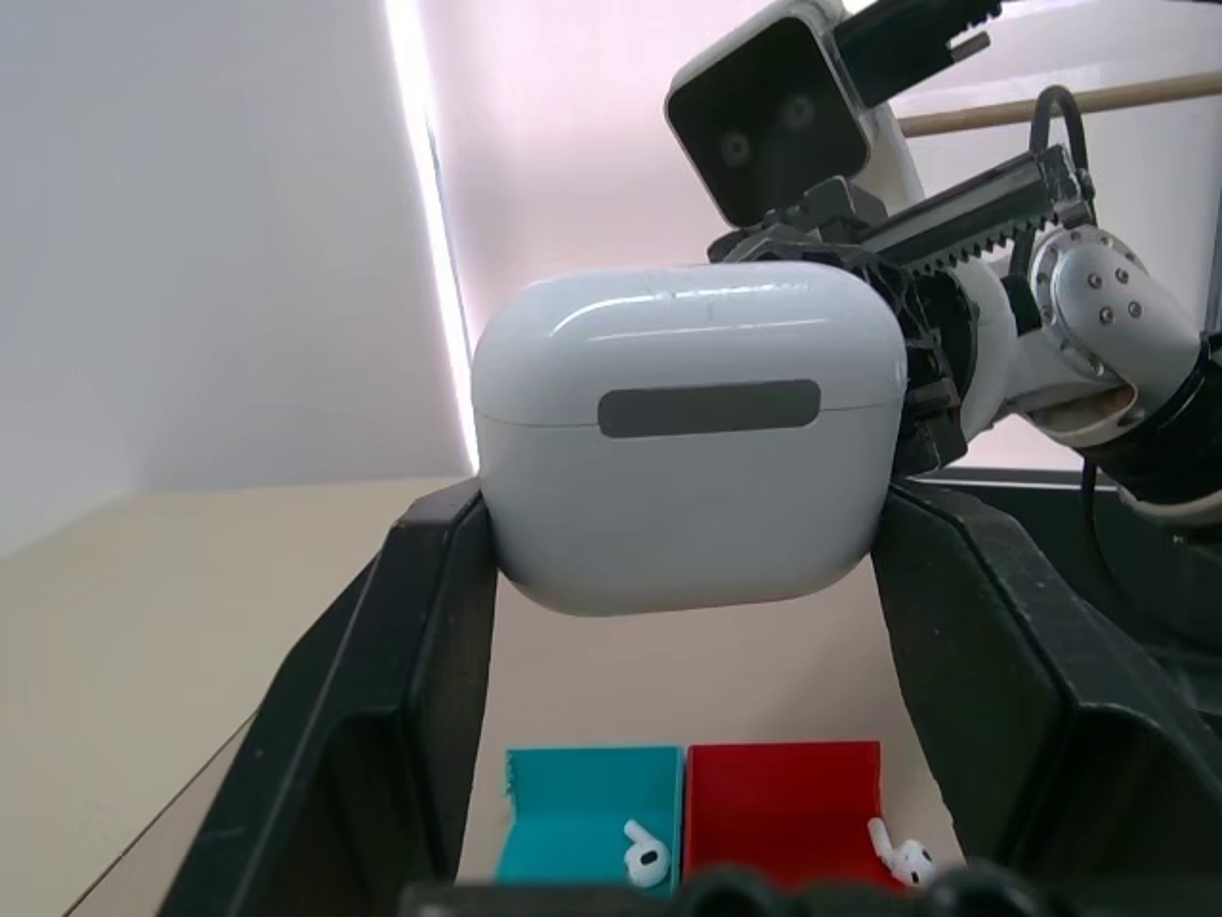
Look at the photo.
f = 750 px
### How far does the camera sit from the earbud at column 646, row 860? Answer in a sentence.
From where the picture was taken, the earbud at column 646, row 860 is about 26.5 cm away.

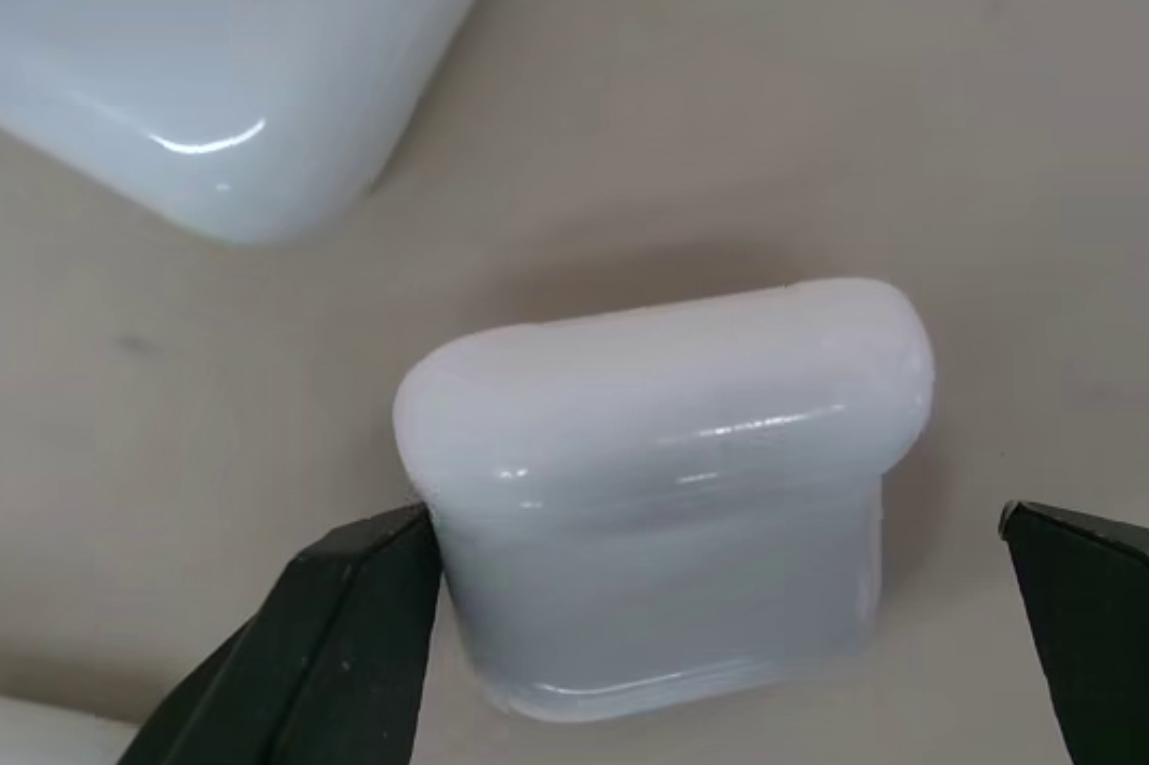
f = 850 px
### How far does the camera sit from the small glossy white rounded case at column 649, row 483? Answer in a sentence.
From where the picture was taken, the small glossy white rounded case at column 649, row 483 is about 8.2 cm away.

